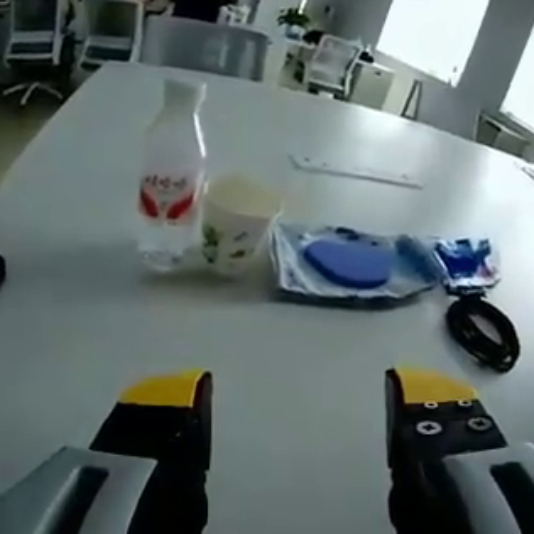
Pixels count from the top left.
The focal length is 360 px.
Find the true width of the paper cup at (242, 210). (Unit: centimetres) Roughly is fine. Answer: The real-world width of the paper cup at (242, 210) is close to 6 cm.
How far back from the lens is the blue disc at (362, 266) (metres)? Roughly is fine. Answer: The blue disc at (362, 266) sits 0.40 m from the camera.
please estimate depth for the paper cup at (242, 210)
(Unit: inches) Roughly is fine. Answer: From the viewpoint of this photo, the paper cup at (242, 210) is 13 in away.
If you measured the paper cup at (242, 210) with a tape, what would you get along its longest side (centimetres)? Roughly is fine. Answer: In real life, the paper cup at (242, 210) is about 9 cm long.
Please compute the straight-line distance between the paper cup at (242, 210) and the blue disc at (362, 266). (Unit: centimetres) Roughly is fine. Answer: The vector from the paper cup at (242, 210) to the blue disc at (362, 266) has a length of 16 cm.
